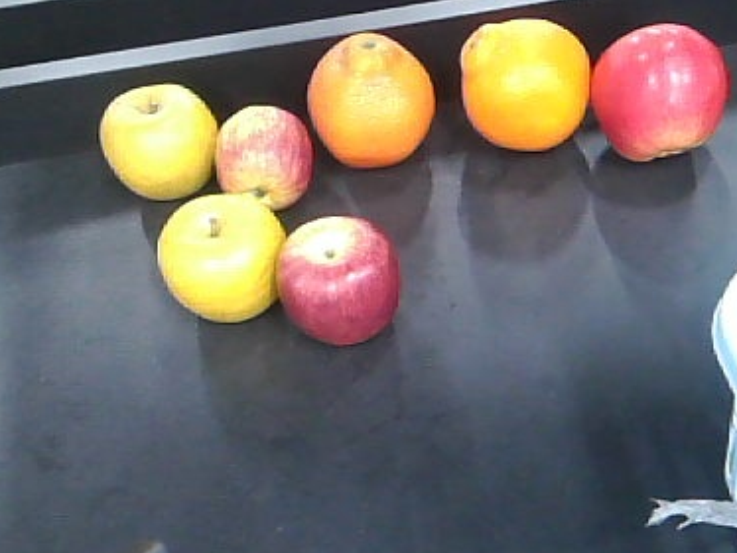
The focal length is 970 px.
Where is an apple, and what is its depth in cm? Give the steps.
Pixel: (663, 77)
Edge pixels: (596, 111), (727, 68)
Size in the image = √((727 − 596)² + (111 − 68)²) = 138 px
Physical size ≈ 9.2 cm
Depth = focal length × physical size ÷ size in the image = 970 × 9.2 ÷ 138 = 64.7 cm
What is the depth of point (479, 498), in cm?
55.7
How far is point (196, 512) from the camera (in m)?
0.563
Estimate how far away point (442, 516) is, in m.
0.552
